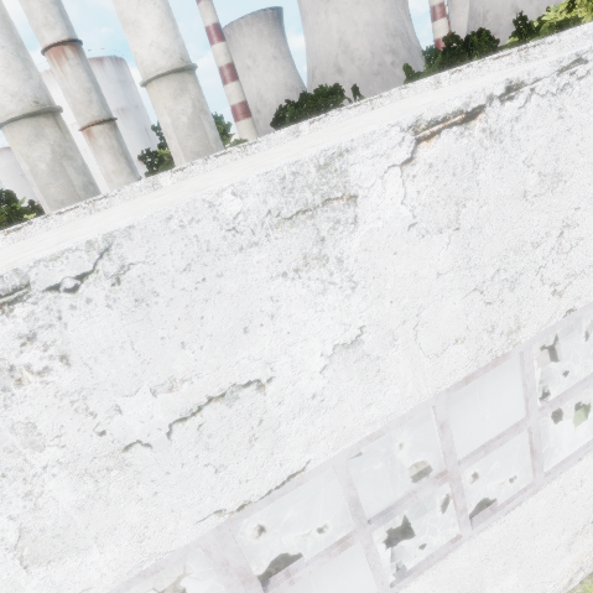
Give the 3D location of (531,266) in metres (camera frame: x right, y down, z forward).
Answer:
(2.54, -0.33, 4.43)

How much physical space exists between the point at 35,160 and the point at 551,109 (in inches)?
802

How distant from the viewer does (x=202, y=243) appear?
9.62ft

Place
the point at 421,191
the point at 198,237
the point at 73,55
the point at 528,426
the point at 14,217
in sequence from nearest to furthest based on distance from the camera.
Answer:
the point at 198,237
the point at 421,191
the point at 528,426
the point at 14,217
the point at 73,55

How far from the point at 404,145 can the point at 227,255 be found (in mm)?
1783

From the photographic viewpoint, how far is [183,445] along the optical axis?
3.32 meters

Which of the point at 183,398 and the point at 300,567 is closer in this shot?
the point at 183,398

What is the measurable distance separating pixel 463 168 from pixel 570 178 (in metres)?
1.46

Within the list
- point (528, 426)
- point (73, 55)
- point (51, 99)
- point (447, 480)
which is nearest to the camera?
point (447, 480)

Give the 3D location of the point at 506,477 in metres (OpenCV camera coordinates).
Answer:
(4.50, 3.88, 8.82)

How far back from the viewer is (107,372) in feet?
9.52

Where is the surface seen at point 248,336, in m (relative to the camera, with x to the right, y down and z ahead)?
(-0.41, 0.33, 3.29)

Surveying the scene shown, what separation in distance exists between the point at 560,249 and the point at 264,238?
348cm

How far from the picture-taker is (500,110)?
371 cm

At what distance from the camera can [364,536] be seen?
180 inches

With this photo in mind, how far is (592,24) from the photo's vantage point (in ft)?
45.7

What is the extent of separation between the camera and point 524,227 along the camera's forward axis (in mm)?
4227

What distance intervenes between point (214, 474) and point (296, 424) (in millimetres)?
853

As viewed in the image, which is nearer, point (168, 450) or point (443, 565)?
point (168, 450)

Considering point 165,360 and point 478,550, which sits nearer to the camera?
point 165,360

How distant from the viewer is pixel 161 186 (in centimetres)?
1937

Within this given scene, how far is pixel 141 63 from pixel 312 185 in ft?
66.7

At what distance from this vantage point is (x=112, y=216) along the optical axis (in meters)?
13.5
